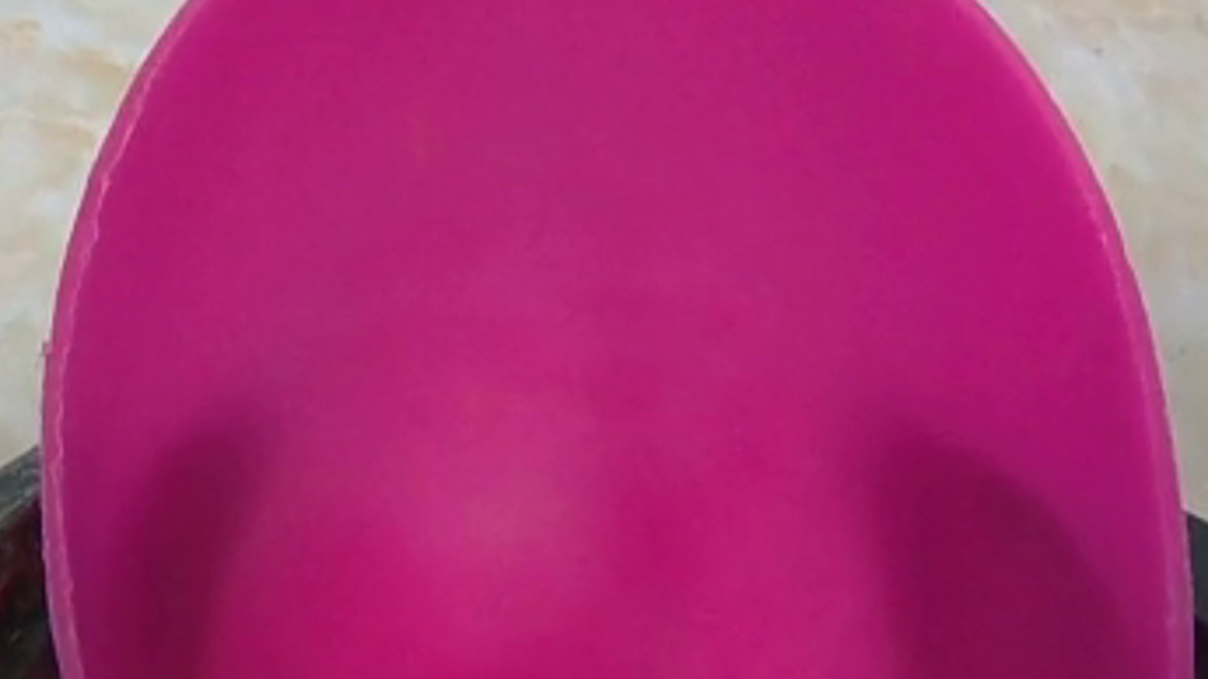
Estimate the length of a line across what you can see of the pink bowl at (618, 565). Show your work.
Physical span ≈ 7.3 cm
Edges: (47, 444), (1167, 444)
Span in pixels = 1167 - 47 = 1120 px
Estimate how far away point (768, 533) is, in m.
0.122
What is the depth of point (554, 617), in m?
0.122
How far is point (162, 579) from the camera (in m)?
0.099
